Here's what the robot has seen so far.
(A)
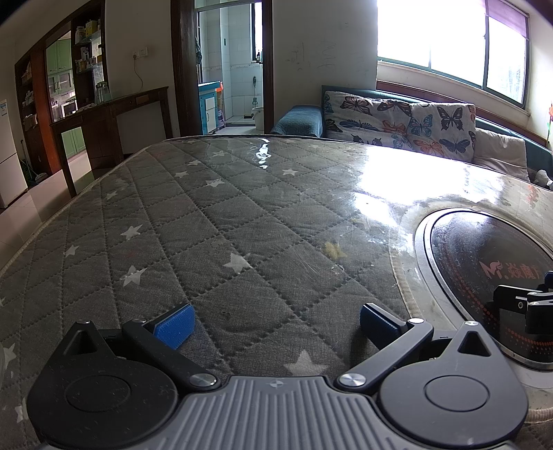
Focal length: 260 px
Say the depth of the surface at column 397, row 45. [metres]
1.84 meters
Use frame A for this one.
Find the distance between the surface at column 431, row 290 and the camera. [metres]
0.17 meters
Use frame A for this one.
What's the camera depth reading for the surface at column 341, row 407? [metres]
0.05 meters
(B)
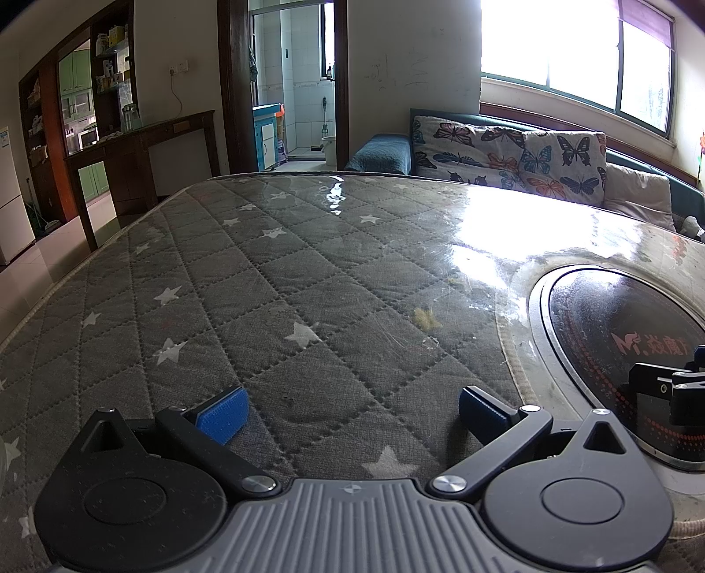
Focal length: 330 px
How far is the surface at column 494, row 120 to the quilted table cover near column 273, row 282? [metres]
1.79 meters
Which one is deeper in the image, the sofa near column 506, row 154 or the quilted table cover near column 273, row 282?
The sofa
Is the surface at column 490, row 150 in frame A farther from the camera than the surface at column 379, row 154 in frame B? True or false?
True
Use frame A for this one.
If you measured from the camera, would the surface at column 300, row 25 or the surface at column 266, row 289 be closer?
The surface at column 266, row 289
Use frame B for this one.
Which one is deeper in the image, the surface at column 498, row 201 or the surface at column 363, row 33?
The surface at column 363, row 33
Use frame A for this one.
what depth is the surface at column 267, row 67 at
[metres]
1.64 meters
